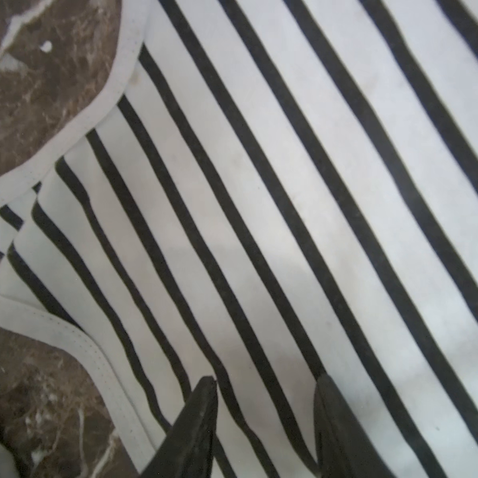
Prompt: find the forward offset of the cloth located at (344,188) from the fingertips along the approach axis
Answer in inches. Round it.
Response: 1 in from the fingertips.

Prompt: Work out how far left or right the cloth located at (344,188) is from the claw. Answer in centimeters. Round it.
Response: That's 3 cm to the right.

